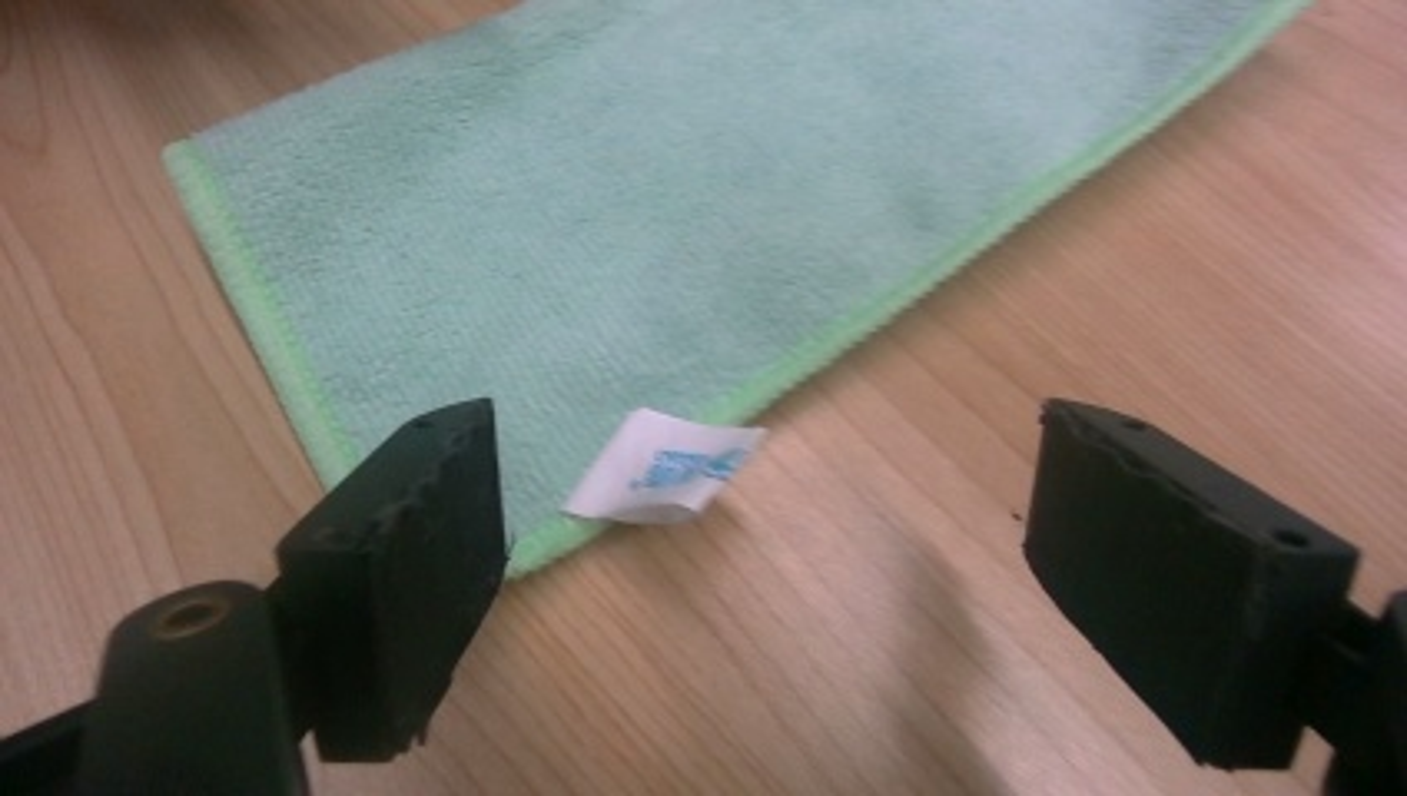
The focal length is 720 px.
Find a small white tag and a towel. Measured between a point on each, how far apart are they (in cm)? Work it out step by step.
Small white tag: at (665, 462), depth ≈ 12.0 cm
Towel: at (592, 213), depth ≈ 15.4 cm
Gap in the image plane ≈ 5.3 cm
Depth gap = 15.4 - 12.0 = 3.4 cm
Straight-line distance = √(gap in the image plane² + depth gap²) = √(5.3² + 3.4²) = 6.3 cm
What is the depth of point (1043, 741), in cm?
11.3
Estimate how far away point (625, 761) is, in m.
0.114
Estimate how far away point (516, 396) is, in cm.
13.6
